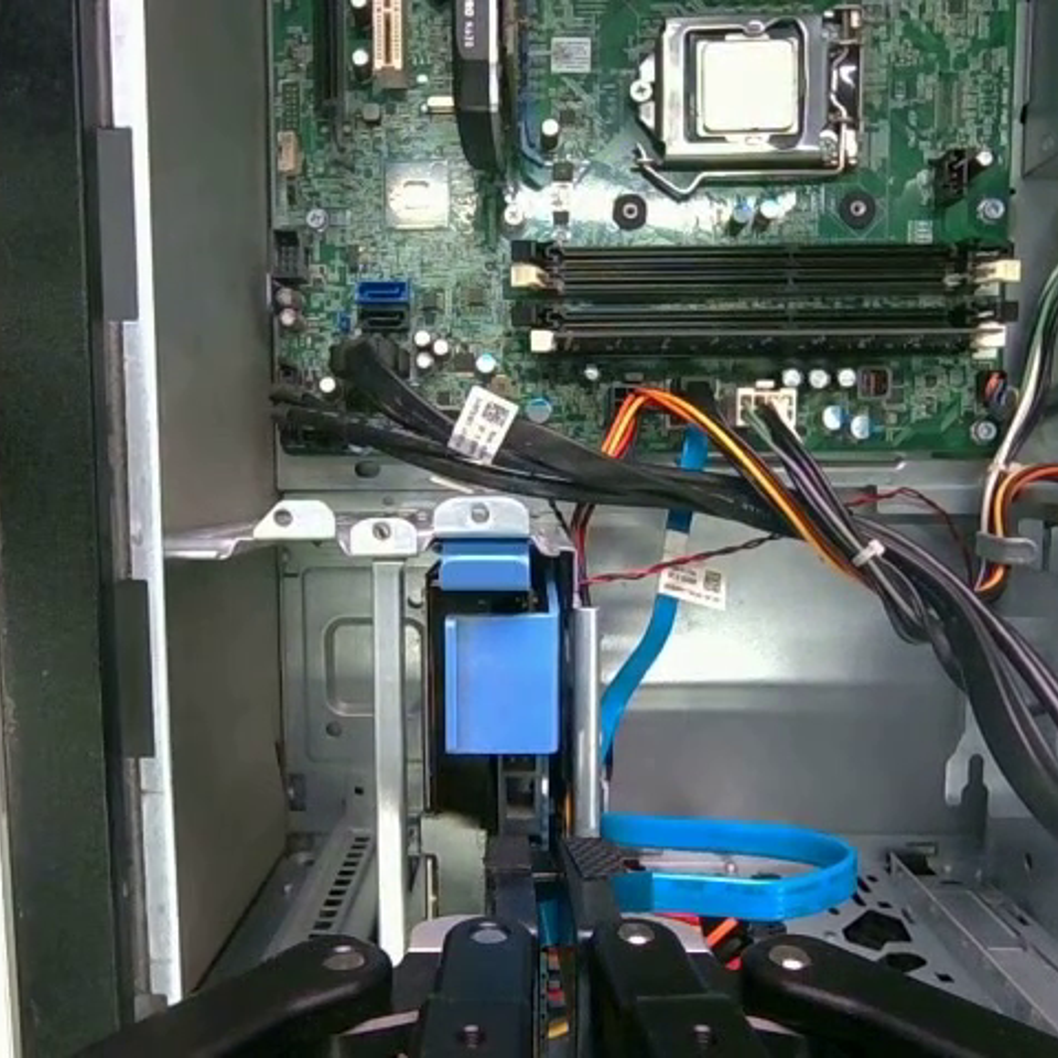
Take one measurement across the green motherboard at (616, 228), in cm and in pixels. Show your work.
Real span ≈ 24.5 cm
Edges: (274, 228), (1008, 228)
Span in the image = 1008 − 274 = 734 px
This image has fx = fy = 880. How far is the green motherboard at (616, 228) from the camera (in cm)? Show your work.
Depth = focal length × real span / span in the image = 880 × 24.5 / 734 = 29.4 cm
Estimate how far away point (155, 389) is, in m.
0.152
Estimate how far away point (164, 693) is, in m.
0.156
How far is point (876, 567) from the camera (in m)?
0.240
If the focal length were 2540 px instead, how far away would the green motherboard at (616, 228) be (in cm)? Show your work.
Depth = focal length × real span / span in the image = 2540 × 24.5 / 734 = 84.8 cm
